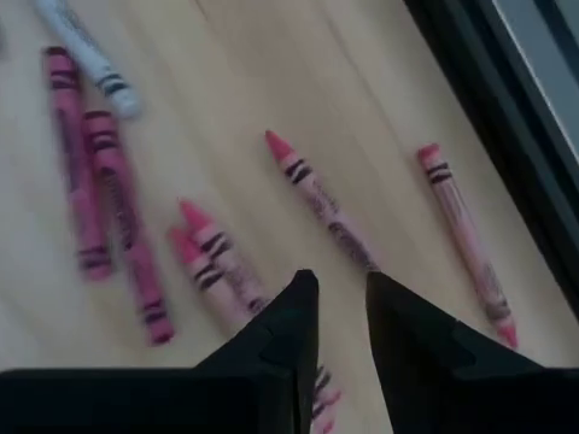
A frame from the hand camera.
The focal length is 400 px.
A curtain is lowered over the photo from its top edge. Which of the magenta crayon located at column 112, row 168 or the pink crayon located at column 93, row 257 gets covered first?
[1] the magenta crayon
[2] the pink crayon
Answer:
1
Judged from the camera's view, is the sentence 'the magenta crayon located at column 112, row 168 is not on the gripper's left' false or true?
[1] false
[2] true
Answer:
1
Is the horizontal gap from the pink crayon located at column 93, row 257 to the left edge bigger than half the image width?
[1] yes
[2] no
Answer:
2
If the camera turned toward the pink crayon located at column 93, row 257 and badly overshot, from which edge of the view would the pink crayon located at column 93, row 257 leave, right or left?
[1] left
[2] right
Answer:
2
